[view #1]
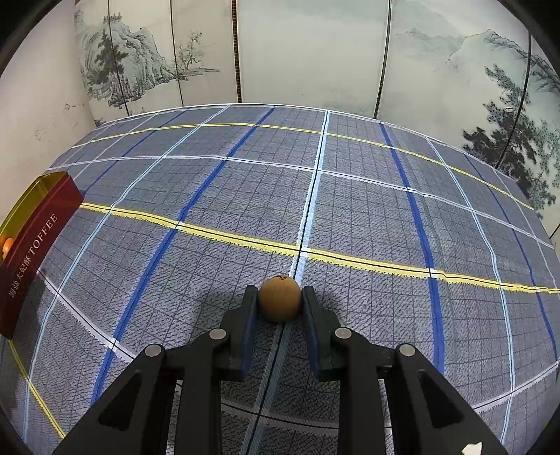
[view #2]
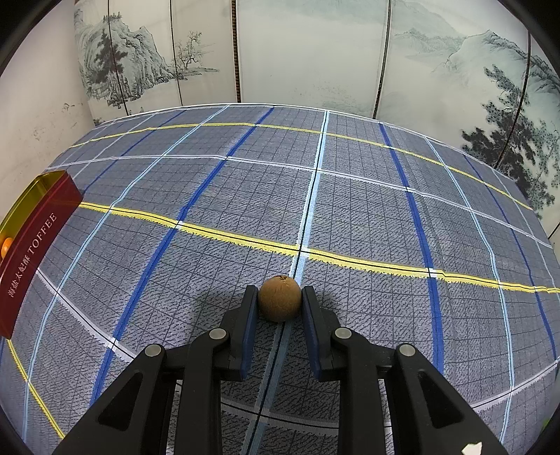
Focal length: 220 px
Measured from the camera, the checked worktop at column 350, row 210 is 17.8 cm away.
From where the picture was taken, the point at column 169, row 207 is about 18.1 cm away.
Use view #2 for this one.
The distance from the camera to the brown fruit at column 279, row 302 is 10.6 cm.
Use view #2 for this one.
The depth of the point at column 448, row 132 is 47.8 cm.
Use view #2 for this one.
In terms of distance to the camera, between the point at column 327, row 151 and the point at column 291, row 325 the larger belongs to the point at column 327, row 151.
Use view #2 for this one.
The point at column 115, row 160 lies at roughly 26.2 cm from the camera.
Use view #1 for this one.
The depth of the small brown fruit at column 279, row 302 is 10.7 cm.
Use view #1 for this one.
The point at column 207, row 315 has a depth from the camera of 12.0 cm.
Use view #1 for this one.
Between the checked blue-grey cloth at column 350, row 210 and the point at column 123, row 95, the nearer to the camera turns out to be the checked blue-grey cloth at column 350, row 210.
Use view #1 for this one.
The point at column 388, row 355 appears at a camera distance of 6.4 cm.
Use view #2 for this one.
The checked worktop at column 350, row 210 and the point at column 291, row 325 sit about 11.0 cm from each other.
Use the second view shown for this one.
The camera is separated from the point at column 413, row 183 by 21.1 cm.
